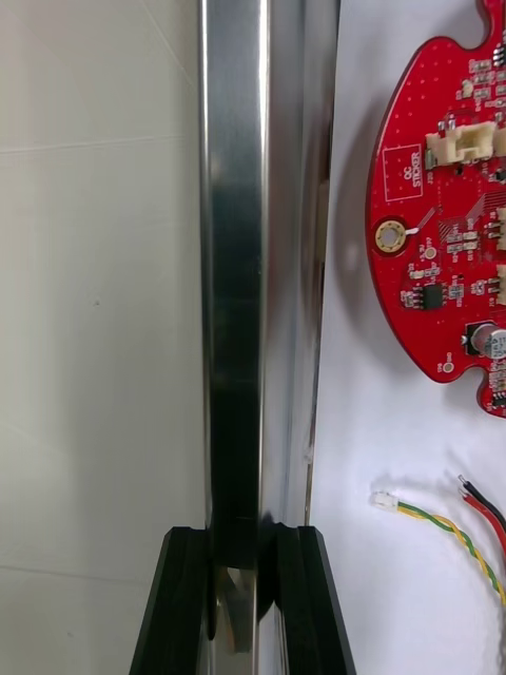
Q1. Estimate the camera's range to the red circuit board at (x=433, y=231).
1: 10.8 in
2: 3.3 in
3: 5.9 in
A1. 2

